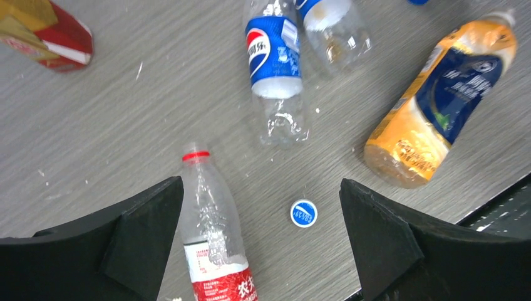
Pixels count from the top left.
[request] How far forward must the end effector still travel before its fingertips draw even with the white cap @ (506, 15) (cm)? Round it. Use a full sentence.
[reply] The gripper's remaining advance to be level with the white cap @ (506, 15) is 20 centimetres.
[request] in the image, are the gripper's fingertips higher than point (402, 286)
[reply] Yep.
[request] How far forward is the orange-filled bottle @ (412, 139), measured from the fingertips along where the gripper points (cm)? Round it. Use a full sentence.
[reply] Along where the gripper points, the separation between its tips and the orange-filled bottle @ (412, 139) is 9 centimetres.
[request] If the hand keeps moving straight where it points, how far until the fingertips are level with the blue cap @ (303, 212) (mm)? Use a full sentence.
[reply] For the fingertips to be even with the blue cap @ (303, 212), the arm must advance 57 millimetres.
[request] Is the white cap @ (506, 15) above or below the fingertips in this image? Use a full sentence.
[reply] The white cap @ (506, 15) appears above the fingertips in the image.
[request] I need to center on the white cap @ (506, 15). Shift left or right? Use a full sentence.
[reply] Relative to the end effector, the white cap @ (506, 15) falls on the right.
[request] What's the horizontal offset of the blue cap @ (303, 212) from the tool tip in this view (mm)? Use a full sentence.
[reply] The side-to-side move that centers the gripper on the blue cap @ (303, 212) is 45 millimetres to the right.
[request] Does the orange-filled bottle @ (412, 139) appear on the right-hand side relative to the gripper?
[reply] yep
